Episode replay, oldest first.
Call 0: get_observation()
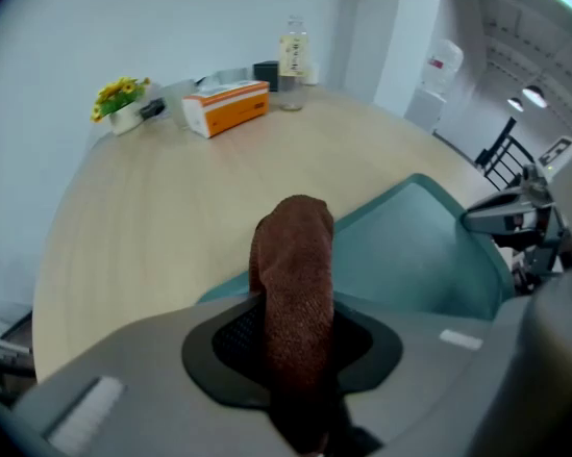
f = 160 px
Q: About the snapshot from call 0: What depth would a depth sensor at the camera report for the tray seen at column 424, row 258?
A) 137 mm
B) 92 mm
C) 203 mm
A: A
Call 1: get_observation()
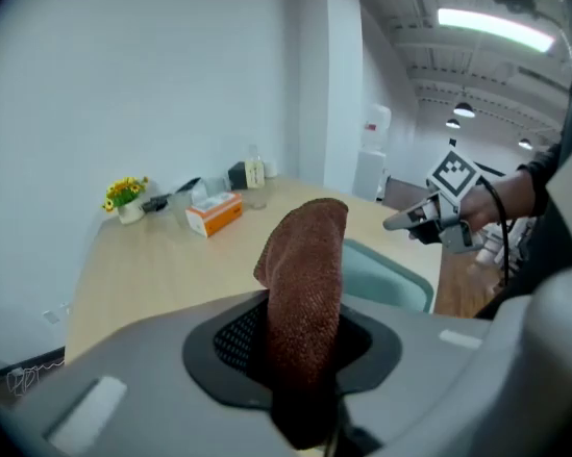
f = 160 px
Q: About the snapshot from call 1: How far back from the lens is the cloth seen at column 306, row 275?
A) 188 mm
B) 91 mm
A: B
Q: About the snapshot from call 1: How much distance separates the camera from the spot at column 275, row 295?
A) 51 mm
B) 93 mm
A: B
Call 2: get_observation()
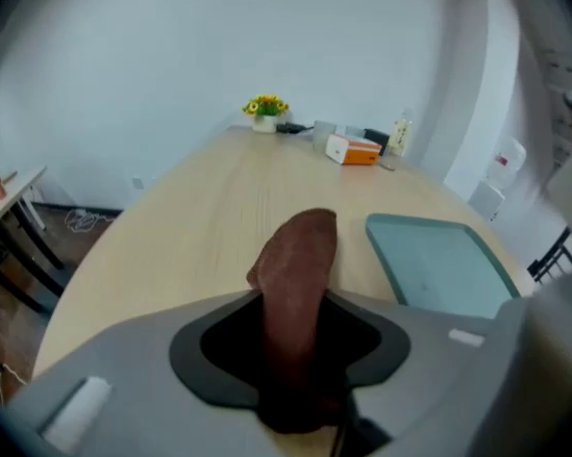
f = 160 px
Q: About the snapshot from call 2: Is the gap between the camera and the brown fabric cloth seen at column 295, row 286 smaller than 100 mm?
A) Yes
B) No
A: A
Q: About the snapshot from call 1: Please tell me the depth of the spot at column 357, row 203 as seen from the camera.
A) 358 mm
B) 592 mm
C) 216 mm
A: B
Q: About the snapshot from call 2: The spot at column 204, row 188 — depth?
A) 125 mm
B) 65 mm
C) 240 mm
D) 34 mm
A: C
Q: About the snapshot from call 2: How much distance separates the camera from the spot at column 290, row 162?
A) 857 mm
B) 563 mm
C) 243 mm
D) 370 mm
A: D
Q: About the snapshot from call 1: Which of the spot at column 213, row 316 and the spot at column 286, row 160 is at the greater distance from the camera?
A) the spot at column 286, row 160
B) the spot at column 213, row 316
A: A
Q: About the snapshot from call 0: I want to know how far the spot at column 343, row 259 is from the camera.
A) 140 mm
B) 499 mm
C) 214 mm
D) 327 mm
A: A
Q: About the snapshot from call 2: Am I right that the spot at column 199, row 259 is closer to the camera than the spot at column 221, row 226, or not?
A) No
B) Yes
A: B
